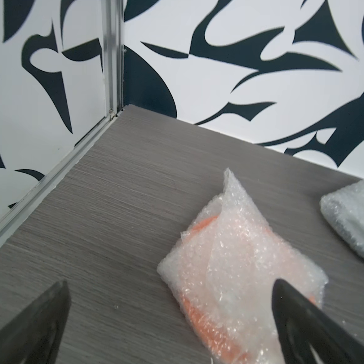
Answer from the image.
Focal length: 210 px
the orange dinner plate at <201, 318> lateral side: right
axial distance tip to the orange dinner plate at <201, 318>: 52 mm
